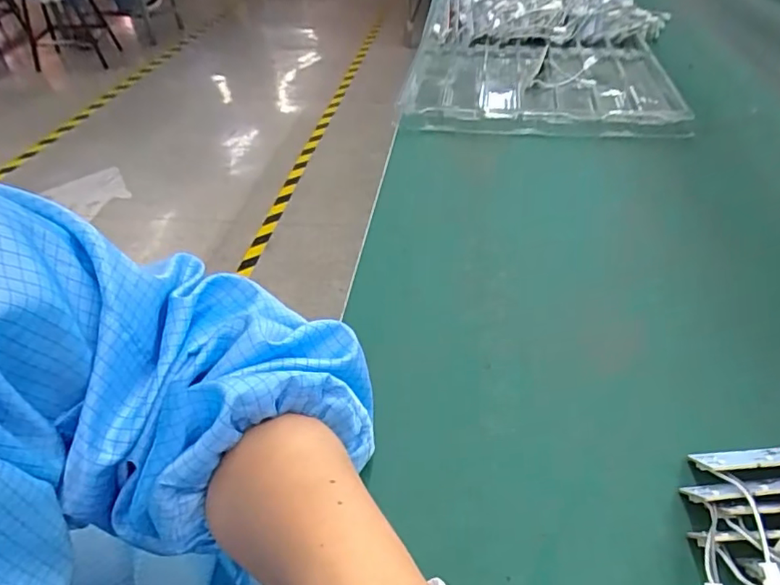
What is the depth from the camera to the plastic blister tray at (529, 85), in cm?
69.4
